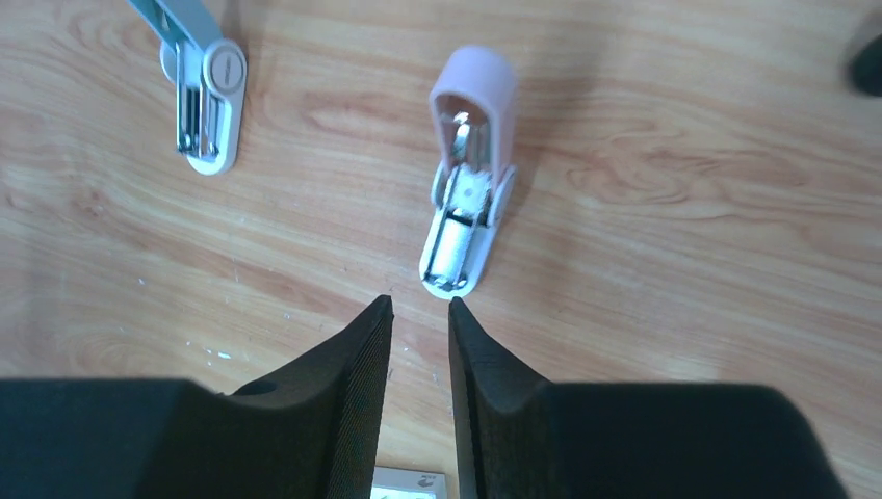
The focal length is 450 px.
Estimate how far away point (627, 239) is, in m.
0.182
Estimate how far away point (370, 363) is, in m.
0.105
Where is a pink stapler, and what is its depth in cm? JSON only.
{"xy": [472, 98], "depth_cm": 12.2}
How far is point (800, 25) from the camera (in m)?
0.153
